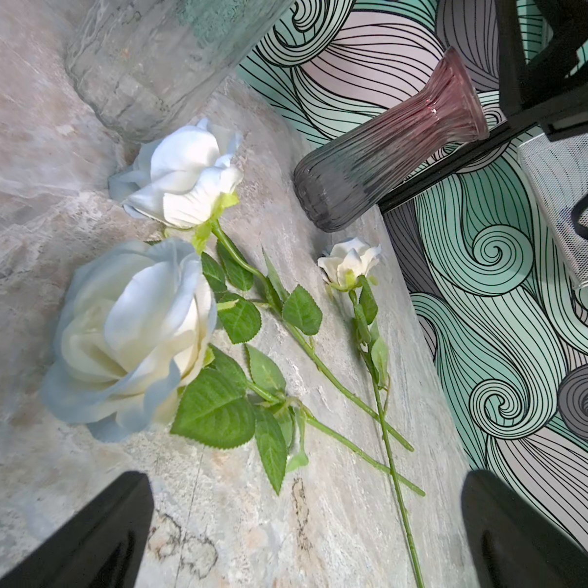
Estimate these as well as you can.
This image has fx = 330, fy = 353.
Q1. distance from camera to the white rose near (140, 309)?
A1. about 13.0 centimetres

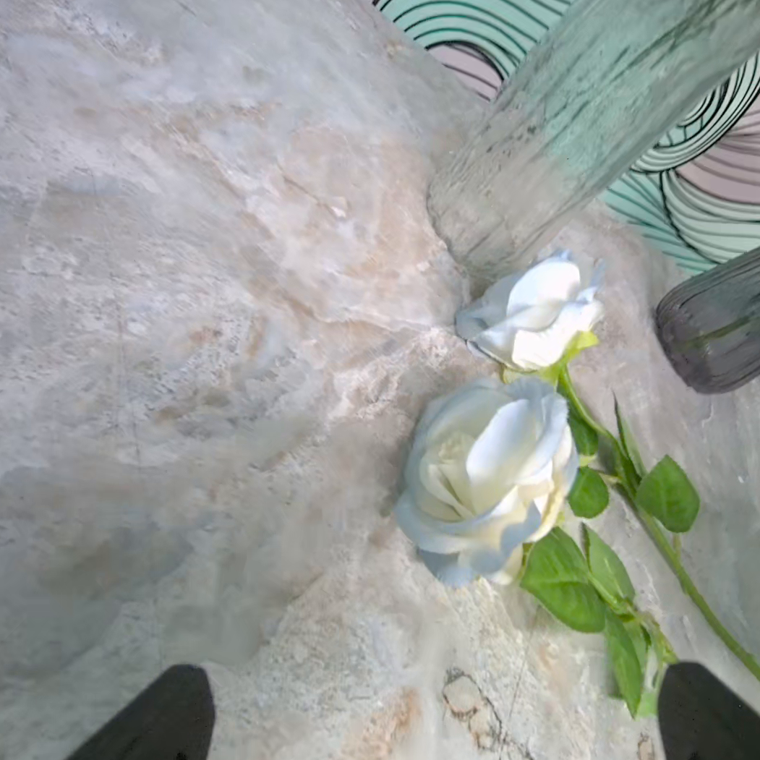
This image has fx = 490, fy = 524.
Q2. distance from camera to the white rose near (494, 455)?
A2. about 18.2 centimetres

